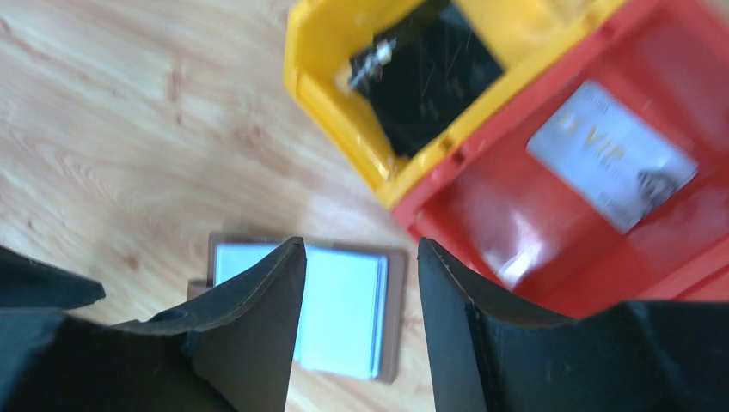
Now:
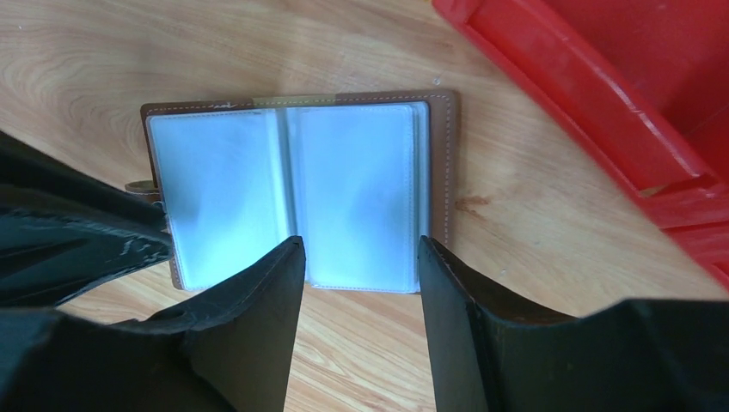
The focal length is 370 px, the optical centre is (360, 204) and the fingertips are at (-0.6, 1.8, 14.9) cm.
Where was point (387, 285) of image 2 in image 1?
[354, 372]
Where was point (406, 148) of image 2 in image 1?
[372, 287]
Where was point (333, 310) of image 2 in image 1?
[312, 384]
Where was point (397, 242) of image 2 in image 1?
[362, 342]
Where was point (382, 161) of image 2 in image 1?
[356, 290]
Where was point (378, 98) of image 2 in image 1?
[358, 248]
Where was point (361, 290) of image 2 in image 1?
[335, 374]
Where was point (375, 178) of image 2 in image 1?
[351, 300]
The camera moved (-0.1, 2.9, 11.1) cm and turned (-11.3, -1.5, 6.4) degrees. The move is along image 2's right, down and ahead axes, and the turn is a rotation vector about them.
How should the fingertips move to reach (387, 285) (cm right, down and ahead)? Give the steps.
In image 1: (354, 372)
Lens distortion: small, but the point shifts too little to triangulate reliably
Depth by eye ≈ 18.8 cm
Right of the camera = (x - centre x) × depth / focal length = (387 - 360) × 18.8 / 370 = 1.4 cm
Down from the camera = (y - centre y) × depth / focal length = (285 - 204) × 18.8 / 370 = 4.1 cm
Offset = (right, down, depth) - fingertips = (1.4, 4.1, 18.8) - (-0.6, 1.8, 14.9) = (2.0, 2.3, 3.9) cm
Between the fingers? no
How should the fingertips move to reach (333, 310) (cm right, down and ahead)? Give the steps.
In image 1: (312, 384)
Lens distortion: small
With the camera's turn undone = (312, 384) rotated by (11.3, 1.5, -6.4) degrees = (340, 304)
Shift in x = 340 - 333 = 7 px, too small to triangulate
Depth by eye ≈ 21.8 cm
Right of the camera = (x - centre x) × depth / focal length = (333 - 360) × 21.8 / 370 = -1.6 cm
Down from the camera = (y - centre y) × depth / focal length = (310 - 204) × 21.8 / 370 = 6.2 cm
Offset = (right, down, depth) - fingertips = (-1.6, 6.2, 21.8) - (-0.6, 1.8, 14.9) = (-1.0, 4.4, 6.9) cm
Between the fingers? no
